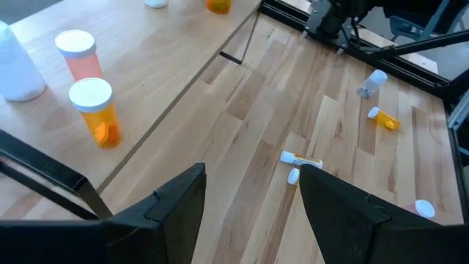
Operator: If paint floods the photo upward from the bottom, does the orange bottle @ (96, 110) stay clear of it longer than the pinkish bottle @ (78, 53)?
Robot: no
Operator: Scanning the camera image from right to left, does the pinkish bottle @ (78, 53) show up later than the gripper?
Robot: yes
